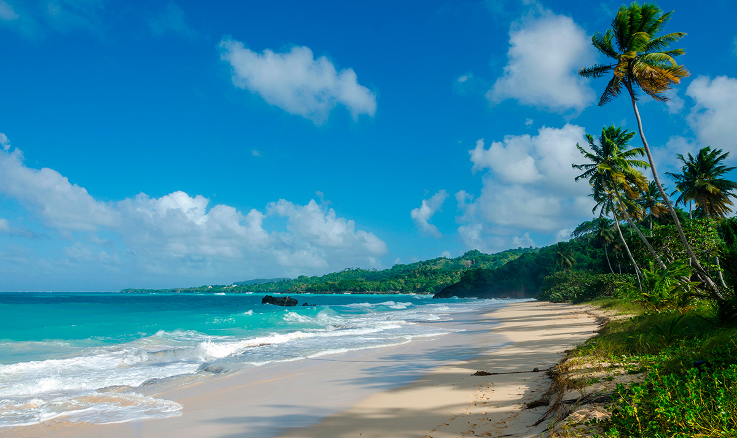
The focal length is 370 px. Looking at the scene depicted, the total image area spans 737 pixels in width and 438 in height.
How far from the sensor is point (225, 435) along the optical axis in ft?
17.8

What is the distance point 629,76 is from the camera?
1502cm

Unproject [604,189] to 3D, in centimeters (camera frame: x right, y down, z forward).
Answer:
(1462, -181, 2316)

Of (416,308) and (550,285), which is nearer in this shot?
(416,308)

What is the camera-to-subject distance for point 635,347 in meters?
6.86

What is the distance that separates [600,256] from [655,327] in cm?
5908

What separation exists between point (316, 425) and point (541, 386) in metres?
3.74

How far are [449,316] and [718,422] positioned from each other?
3111 cm

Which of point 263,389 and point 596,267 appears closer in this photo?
point 263,389

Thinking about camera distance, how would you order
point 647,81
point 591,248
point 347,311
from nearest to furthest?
point 647,81, point 347,311, point 591,248

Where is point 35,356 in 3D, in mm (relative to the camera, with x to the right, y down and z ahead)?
(-12170, 5023, 13648)

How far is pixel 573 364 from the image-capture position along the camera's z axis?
254 inches

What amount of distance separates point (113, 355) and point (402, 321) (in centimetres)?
1750

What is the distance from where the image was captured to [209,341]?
1489cm

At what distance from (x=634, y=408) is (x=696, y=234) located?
609 inches

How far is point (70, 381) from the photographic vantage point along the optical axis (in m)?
9.55

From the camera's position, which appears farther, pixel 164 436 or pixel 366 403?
pixel 366 403

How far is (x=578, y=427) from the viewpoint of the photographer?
3.44 meters

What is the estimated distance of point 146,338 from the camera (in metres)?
17.6

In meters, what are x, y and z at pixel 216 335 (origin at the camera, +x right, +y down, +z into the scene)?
(-8.25, 6.35, 20.25)

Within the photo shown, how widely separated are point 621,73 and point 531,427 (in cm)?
1619

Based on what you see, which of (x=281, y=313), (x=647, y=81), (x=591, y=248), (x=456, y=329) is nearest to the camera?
(x=647, y=81)

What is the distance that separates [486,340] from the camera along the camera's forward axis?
14797 mm
